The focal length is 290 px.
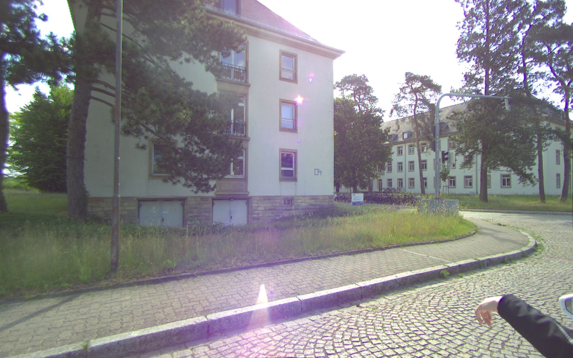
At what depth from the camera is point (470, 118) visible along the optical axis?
26700 millimetres

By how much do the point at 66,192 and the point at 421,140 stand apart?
51.3 meters

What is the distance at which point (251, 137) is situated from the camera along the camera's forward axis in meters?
19.9

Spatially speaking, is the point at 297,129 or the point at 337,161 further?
the point at 337,161

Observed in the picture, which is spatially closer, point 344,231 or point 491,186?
point 344,231

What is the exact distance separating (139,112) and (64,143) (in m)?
6.70

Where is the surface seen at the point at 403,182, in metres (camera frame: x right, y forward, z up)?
(25.33, 64.94, -0.24)

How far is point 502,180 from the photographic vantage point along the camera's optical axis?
4829cm

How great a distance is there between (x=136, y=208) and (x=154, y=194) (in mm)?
1204

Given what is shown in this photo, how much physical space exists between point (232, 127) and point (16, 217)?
11.7 m

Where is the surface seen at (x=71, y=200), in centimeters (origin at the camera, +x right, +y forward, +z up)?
(-871, 1180, -74)

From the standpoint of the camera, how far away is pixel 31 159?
38.6 metres

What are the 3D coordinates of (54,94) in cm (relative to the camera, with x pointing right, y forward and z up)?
(-3252, 4074, 1151)

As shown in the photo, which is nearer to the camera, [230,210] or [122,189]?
[122,189]

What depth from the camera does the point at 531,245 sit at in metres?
8.30

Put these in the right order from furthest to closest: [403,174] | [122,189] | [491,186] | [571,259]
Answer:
[403,174], [491,186], [122,189], [571,259]

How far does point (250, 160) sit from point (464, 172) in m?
48.4

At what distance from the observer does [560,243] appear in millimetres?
8593

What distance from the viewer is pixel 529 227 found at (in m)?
12.4

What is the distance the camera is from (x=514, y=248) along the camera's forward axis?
7410 millimetres

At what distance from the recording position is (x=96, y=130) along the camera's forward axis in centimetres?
1541

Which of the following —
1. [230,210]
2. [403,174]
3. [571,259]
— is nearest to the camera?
[571,259]

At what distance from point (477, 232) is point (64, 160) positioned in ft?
50.9
